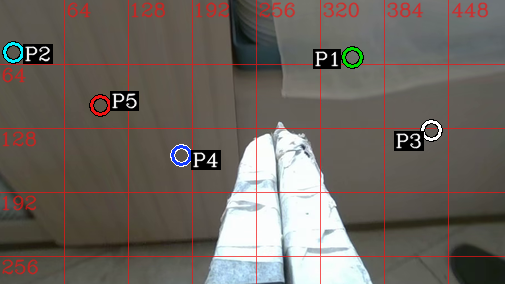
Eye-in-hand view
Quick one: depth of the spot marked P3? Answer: 610 millimetres
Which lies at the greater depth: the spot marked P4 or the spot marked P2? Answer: The spot marked P4
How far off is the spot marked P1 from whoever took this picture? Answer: 526 millimetres
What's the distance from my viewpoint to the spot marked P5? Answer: 512 millimetres
